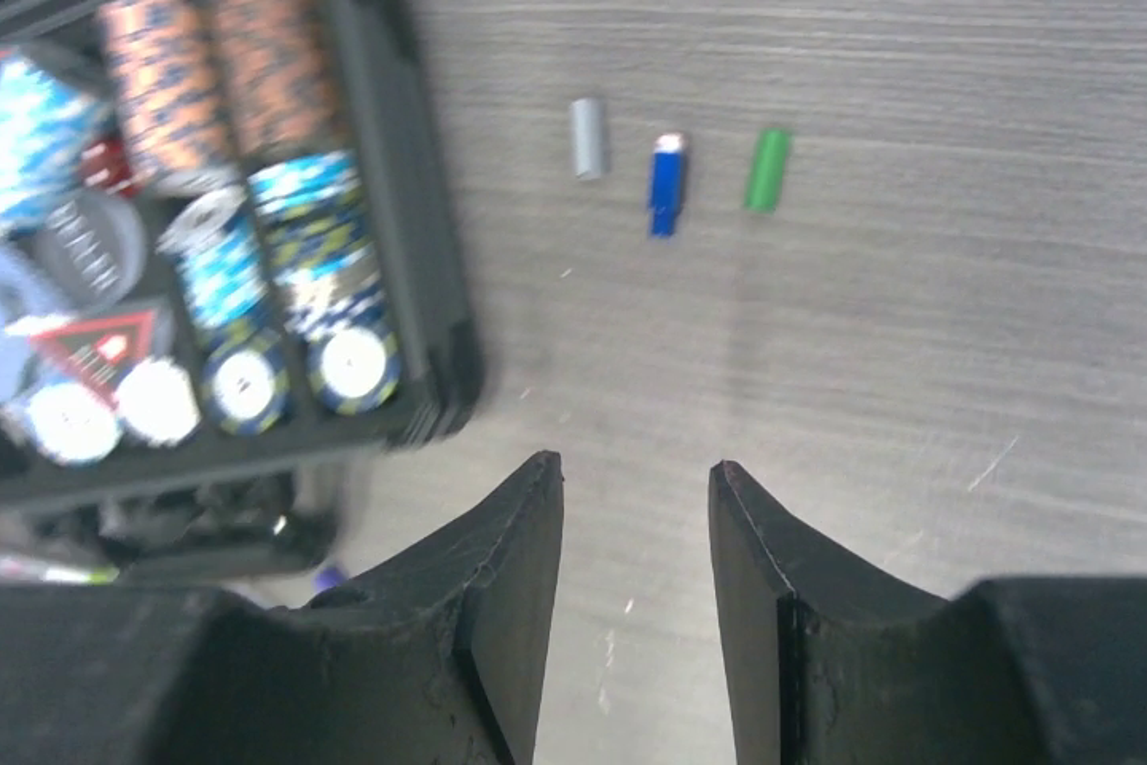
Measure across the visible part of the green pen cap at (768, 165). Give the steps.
Actual size ≈ 3.2 cm
Edges: (759, 211), (777, 127)
Size in pixels = √((777 - 759)² + (211 - 127)²) = 86 px
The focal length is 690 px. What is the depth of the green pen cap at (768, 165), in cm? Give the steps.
Distance from the camera = focal length × actual size / size in pixels = 690 × 3.2 / 86 = 25.7 cm
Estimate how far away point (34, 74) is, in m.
0.27
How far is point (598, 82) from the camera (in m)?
0.29
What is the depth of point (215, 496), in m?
0.34
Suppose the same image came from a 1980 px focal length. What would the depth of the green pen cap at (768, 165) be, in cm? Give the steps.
Distance from the camera = focal length × actual size / size in pixels = 1980 × 3.2 / 86 = 73.7 cm
